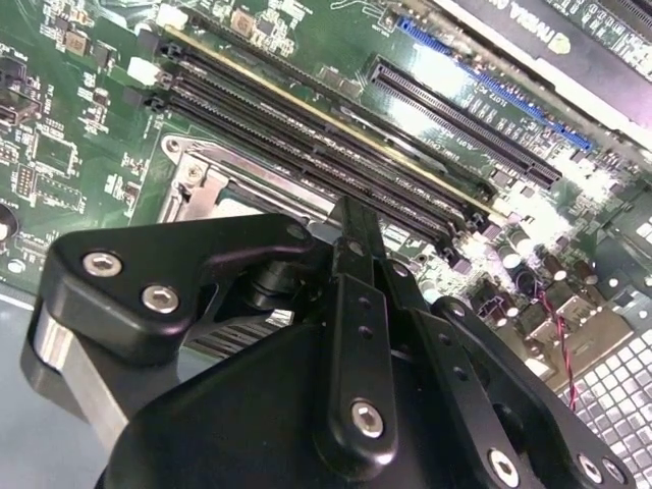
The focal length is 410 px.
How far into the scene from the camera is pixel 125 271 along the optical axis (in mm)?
72

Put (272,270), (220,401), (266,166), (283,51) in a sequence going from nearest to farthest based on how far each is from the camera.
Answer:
1. (220,401)
2. (272,270)
3. (283,51)
4. (266,166)

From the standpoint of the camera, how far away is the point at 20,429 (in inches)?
6.90

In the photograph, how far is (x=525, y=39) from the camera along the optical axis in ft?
0.282

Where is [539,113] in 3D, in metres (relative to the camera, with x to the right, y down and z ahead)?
(0.081, -0.048, 0.151)

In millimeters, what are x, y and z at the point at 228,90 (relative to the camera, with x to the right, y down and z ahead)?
(-38, -60, 159)

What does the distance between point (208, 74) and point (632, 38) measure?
6.30 inches

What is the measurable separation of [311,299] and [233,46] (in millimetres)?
94

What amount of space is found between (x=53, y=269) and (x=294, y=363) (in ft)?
0.148

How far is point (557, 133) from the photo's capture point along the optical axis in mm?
167

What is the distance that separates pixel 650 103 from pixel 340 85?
0.101 m

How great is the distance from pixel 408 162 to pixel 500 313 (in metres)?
0.096

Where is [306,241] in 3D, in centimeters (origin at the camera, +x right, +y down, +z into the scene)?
(-0.5, 0.0, 11.3)

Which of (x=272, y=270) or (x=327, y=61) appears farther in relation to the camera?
(x=327, y=61)

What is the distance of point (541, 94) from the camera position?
0.296 feet

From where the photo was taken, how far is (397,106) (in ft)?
0.534

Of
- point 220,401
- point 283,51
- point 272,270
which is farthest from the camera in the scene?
point 283,51

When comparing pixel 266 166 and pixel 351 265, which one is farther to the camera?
pixel 266 166

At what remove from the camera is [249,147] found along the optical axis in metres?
0.170

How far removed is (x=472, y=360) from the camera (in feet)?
0.351

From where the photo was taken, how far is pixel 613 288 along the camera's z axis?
192 mm

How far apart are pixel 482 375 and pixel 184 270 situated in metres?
0.078
